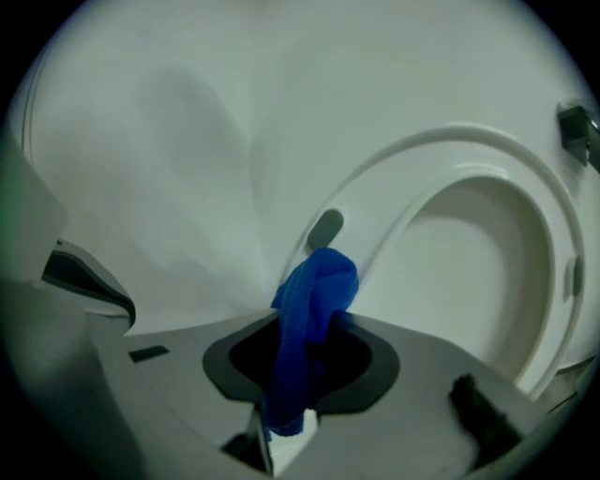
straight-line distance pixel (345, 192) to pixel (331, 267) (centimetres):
6.8
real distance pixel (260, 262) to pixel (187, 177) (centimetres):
45.9
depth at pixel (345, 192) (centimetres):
11.8
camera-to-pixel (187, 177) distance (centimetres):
33.6
